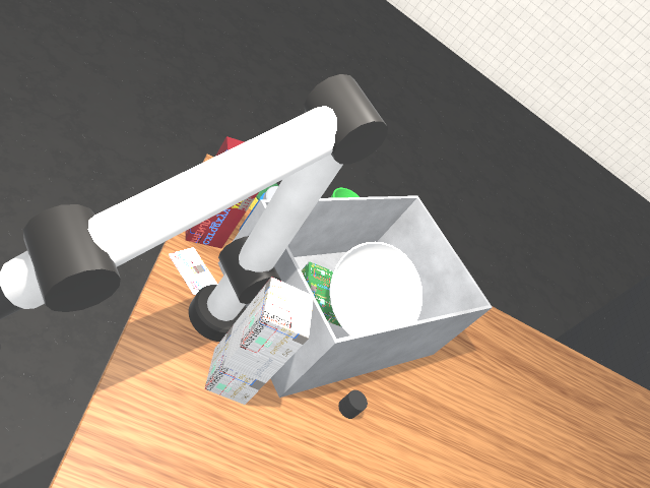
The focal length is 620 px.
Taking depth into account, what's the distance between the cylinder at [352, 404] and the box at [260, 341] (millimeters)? roughly 254 millimetres
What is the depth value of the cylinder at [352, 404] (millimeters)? roughly 996 millimetres
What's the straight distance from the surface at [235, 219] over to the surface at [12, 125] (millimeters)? roughly 1154 millimetres
